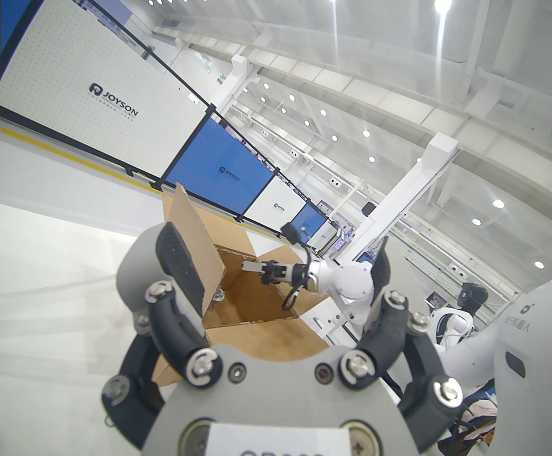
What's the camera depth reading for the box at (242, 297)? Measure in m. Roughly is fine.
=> 0.7 m
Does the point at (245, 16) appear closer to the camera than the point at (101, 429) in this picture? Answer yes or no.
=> No
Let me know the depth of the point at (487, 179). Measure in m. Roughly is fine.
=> 6.7 m
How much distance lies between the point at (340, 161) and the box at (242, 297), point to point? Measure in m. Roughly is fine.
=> 9.7 m
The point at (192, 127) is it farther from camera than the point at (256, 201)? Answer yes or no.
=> No
